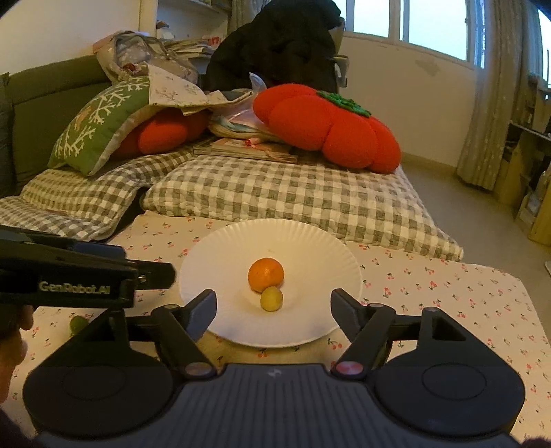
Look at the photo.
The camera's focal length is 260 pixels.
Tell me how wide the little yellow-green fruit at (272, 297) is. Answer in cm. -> Maybe 2.5 centimeters.
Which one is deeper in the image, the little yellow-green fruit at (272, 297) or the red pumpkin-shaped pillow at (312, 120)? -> The red pumpkin-shaped pillow is farther.
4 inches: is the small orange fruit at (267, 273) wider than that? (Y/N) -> N
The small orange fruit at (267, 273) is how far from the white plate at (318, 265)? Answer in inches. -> About 3.0 inches, straight-line.
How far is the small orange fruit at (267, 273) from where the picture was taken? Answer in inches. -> 11.4 inches.
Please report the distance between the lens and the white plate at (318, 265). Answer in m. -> It's roughly 0.330 meters from the lens.
